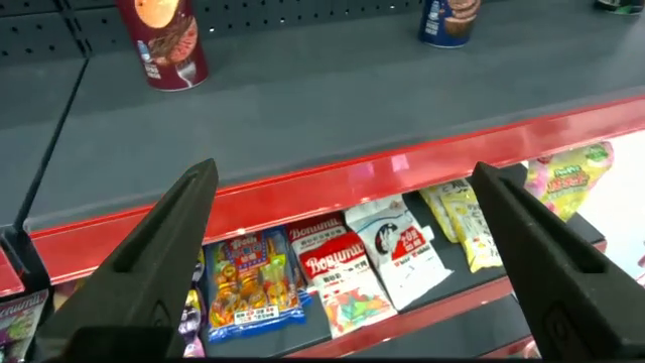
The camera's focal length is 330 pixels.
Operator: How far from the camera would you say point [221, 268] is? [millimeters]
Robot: It's roughly 618 mm from the lens.
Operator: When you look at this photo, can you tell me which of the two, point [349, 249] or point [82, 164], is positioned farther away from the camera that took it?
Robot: That's point [349, 249].
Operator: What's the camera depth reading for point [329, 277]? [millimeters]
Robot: Somewhere near 604 mm.
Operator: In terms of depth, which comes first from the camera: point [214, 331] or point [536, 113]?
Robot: Closer: point [536, 113]
